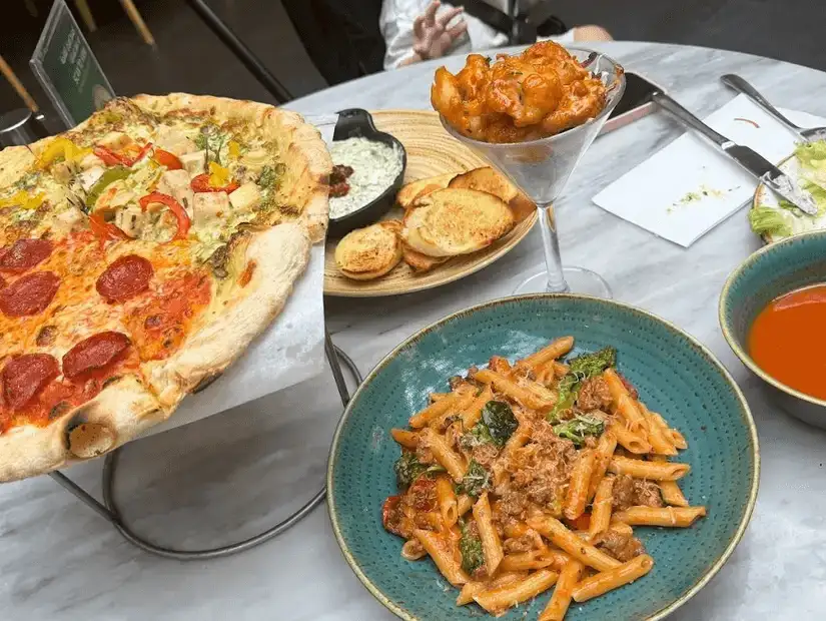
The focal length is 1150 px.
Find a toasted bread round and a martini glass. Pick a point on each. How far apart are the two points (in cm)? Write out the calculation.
Toasted bread round: pixel (456, 222), depth ≈ 88.4 cm
Martini glass: pixel (552, 178), depth ≈ 78.6 cm
Difference in the image plane ≈ 6.6 cm
Depth difference = 88.4 - 78.6 = 9.8 cm
Distance = √(difference in the image plane² + depth difference²) = √(6.6² + 9.8²) = 11.8 cm
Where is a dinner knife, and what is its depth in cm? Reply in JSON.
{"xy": [743, 156], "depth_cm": 90.7}
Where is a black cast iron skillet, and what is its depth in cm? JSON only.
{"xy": [386, 197], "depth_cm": 95.1}
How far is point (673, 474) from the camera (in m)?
0.698
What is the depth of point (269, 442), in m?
0.841
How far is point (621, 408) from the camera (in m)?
0.730
